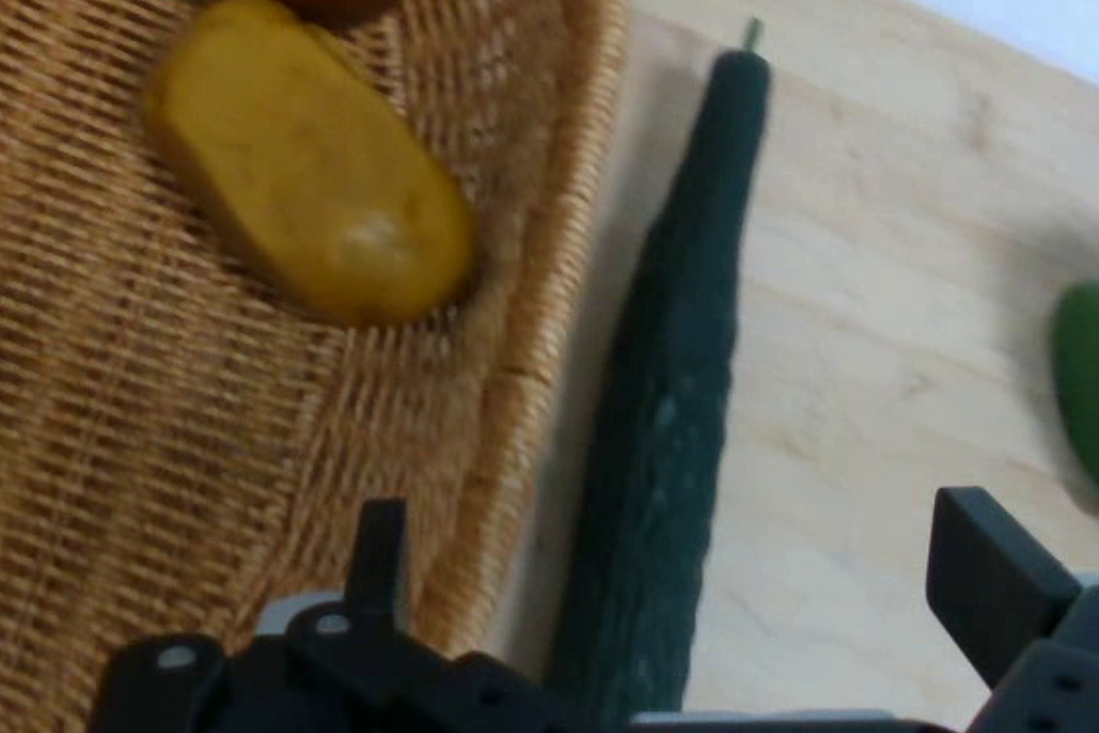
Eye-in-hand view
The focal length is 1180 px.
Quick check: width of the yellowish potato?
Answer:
~5.3 centimetres
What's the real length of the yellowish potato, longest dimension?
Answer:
~9.3 centimetres
